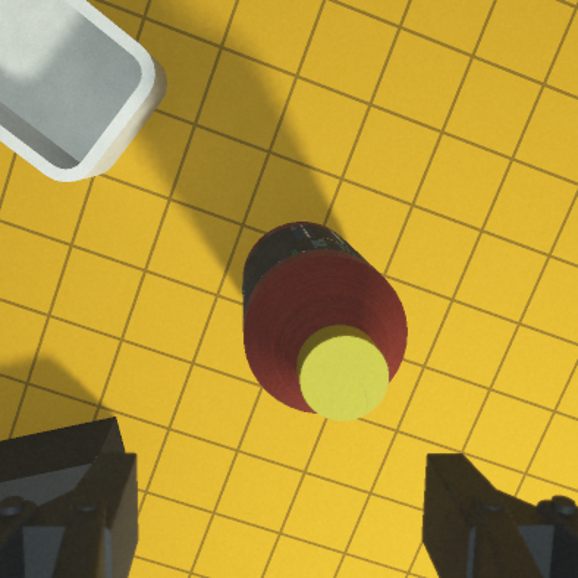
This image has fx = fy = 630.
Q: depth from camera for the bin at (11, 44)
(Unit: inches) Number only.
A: 13.0
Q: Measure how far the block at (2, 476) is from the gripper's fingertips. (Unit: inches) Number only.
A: 8.9
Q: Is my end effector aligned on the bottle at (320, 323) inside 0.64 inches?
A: No.
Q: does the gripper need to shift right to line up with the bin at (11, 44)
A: No.
